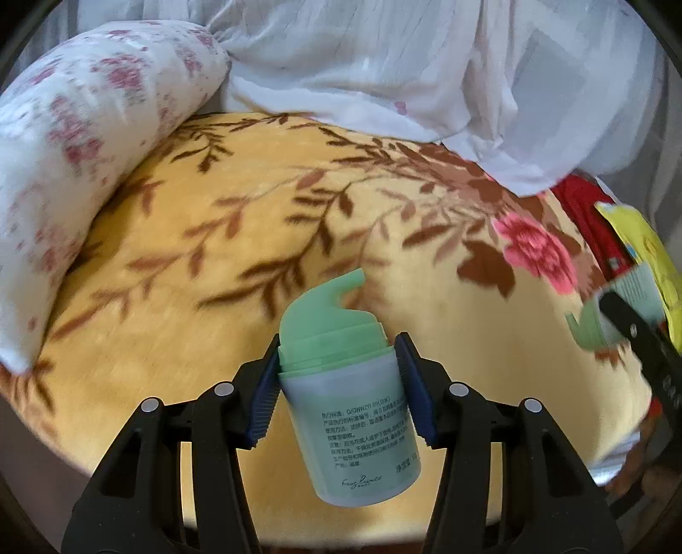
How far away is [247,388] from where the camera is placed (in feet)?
0.252

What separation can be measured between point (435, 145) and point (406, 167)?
0.493 ft

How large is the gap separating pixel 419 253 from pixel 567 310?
255mm

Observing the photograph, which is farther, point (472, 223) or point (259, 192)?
point (472, 223)

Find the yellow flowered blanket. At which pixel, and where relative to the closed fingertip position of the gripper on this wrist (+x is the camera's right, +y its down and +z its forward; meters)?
(256, 239), offset (-0.090, -0.074, 0.129)

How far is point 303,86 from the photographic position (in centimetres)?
44.4

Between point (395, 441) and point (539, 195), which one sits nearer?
point (395, 441)

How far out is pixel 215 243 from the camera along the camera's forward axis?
0.814 feet

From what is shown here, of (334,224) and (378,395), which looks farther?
(334,224)

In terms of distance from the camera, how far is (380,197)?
13.45 inches

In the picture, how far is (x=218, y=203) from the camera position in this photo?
0.911ft

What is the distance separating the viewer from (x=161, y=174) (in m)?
0.288

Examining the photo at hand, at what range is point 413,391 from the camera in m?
0.084

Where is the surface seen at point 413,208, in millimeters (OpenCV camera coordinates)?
(95, -93, 339)

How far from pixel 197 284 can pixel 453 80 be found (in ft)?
1.767

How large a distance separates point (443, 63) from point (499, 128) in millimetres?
172

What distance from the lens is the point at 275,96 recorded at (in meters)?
0.453

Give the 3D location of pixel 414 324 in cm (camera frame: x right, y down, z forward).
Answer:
(6.5, 4.4, 23.0)
